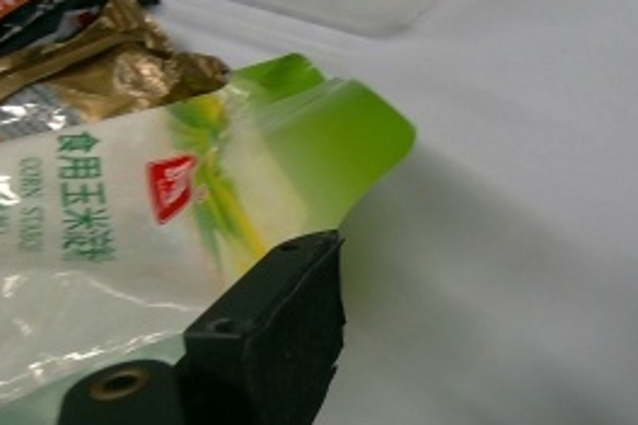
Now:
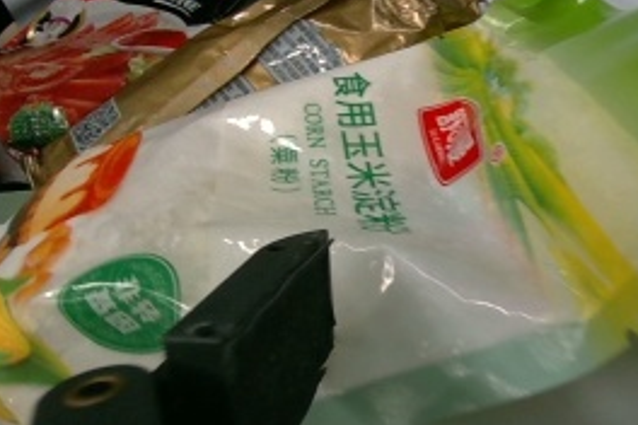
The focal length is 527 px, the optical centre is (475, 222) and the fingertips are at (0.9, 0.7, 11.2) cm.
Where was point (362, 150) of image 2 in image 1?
[83, 198]
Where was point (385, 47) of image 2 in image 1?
[126, 109]
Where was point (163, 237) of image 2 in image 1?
out of view
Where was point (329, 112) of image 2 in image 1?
[51, 166]
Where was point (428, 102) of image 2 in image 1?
[161, 156]
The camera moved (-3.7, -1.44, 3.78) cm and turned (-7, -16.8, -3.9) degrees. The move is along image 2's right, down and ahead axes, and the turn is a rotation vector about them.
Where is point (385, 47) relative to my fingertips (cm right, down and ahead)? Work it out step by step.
Match in image 1: (126, 109)
Lens distortion: small
Corrected for the turn = (126, 109) rotated by (7, 16.8, 3.9) degrees = (318, 42)
Shift in x = 318 - 385 = -67 px
Pixels from centre = 318 - 475 = -157 px
Depth = (focal length * move right - pixels from centre * move ahead) / shift = (527 * (-3.7) - (-157) * 3.78) / (-67) = (-1949.9 - (-593.46)) / (-67) = -1356.44 / (-67) = 20.2 cm
Right of the camera = (x - centre x) * depth / focal length = (385 - 475) * 20.2 / 527 = -3.4 cm
Down from the camera = (y - centre y) * depth / focal length = (47 - 222) * 20.2 / 527 = -6.7 cm
From the fingertips = (right, down, depth) - fingertips = (-3.4, -6.7, 20.2) - (0.9, 0.7, 11.2) = (-4.3, -7.4, 9.0) cm
Is that point where the fingertips would close? no
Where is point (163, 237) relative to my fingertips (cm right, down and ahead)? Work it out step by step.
Match in image 1: out of view, so can't triangulate
Estimated depth: about 11.1 cm
Right of the camera = (x - centre x) * depth / focal length = (163 - 475) * 11.1 / 527 = -6.6 cm
Down from the camera = (y - centre y) * depth / focal length = (237 - 222) * 11.1 / 527 = 0.3 cm
From the fingertips = (right, down, depth) - fingertips = (-6.6, 0.3, 11.1) - (0.9, 0.7, 11.2) = (-7.5, -0.4, -0.1) cm
Is that point where the fingertips would close? no
